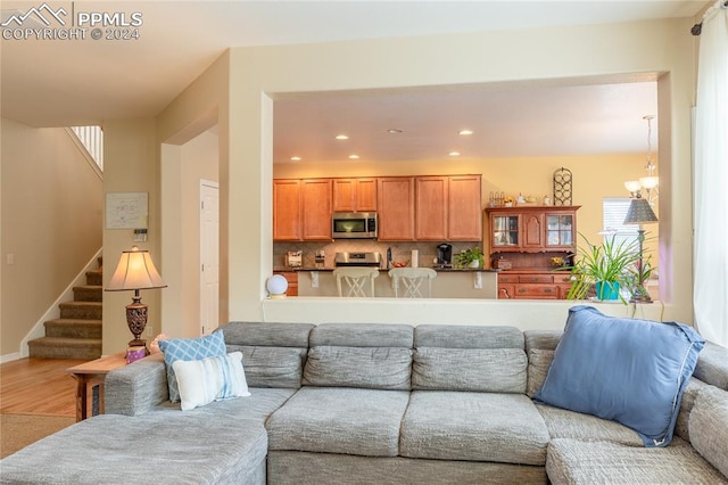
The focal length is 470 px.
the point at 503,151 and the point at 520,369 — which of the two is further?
the point at 503,151

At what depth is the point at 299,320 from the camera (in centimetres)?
331

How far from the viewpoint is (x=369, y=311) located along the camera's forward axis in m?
3.26

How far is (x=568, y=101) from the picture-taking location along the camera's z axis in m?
4.41

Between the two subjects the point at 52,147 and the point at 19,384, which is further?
the point at 52,147

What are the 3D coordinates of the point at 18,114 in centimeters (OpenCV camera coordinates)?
(-371, -138, 504)

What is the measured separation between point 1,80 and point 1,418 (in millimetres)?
2742

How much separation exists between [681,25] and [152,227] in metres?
4.89

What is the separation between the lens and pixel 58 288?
6.00 m

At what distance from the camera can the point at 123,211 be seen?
5117 millimetres

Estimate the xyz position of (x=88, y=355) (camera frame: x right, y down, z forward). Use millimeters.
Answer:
(-3173, 1302, 5391)

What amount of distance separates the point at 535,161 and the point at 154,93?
5431 mm

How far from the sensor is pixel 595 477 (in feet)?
5.48

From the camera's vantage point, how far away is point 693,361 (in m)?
2.17

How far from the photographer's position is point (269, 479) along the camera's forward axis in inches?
88.5

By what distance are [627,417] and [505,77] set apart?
2135 millimetres

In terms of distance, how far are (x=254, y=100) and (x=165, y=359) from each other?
1.86 meters

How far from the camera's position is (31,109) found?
4848 mm

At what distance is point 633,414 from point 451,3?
239cm

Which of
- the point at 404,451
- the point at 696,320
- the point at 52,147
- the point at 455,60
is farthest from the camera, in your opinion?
the point at 52,147

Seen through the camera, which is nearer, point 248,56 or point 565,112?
point 248,56

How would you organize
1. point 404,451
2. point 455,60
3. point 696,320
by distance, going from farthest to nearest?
point 455,60
point 696,320
point 404,451

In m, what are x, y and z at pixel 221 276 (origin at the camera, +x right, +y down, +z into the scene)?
(-1.06, 0.25, 3.47)
